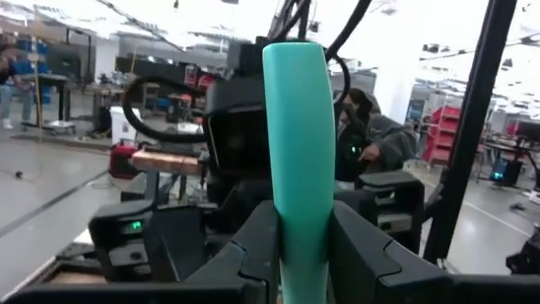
How far into the scene is the point at <119, 271>, counting from the camera in millimeters? A rough figure will do. Leave out the unit.
Answer:
177
How far into the scene is the handle at pixel <299, 169>, counting from the camera in millimeters? A rough figure will do. Leave out the unit.
Answer:
89
How far into the scene is the point at <470, 88>, counting from the camera in millimeters? A rough figure will do. Leave out the unit.
Answer:
584
How far into the scene is the point at <14, 11>, counting from the camera in millimeters? A rough figure will do. Leave out the unit.
Answer:
4405
How far into the scene is the point at <450, 196>, counting from the camera in millimeters? A rough figure will do. Leave out the unit.
Answer:
605
How far into the scene is the point at <217, 28>, counting from the camera in millimeters? A rough figure will do. Leave out the unit.
Answer:
4875
